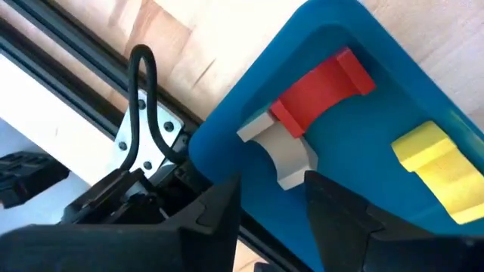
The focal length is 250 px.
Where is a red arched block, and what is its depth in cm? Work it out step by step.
Location: (321, 86)
Edges: (280, 120), (362, 66)
Size in pixels = √((362 - 280)² + (120 - 66)²) = 98 px
Actual size ≈ 6.0 cm
Distance from the camera = focal length · actual size / size in pixels = 250 · 6.0 / 98 = 15.3 cm
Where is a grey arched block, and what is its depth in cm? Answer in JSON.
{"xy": [283, 154], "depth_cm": 18.0}
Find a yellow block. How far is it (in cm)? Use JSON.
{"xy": [434, 163], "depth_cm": 15.7}
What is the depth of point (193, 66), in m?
0.204
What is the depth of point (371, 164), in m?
0.193
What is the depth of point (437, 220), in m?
0.195
